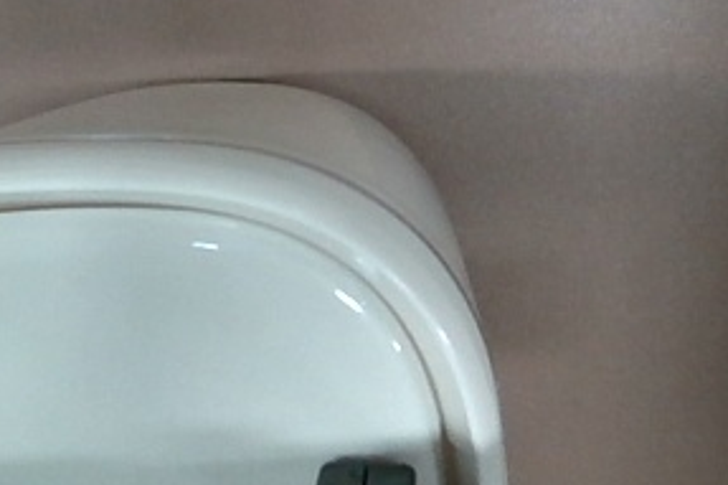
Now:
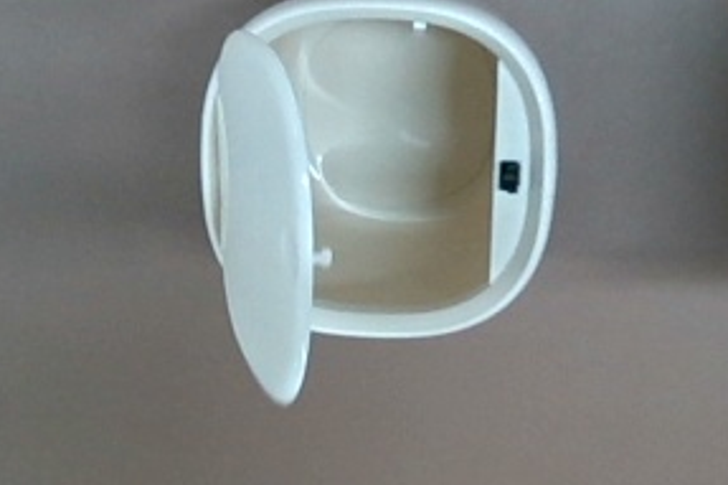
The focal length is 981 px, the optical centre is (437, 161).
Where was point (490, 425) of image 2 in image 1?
out of view
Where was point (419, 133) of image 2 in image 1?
hidden
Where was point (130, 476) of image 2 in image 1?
out of view
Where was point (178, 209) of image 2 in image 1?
out of view
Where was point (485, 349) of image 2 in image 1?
out of view
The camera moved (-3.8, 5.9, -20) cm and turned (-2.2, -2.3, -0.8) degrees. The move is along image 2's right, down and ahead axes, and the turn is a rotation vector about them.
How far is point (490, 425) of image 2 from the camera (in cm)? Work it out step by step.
Match in image 1: out of view, so can't triangulate
Depth by eye ≈ 53.7 cm
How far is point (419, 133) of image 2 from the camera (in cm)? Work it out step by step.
Match in image 1: hidden, so can't triangulate
Depth by eye ≈ 49.5 cm
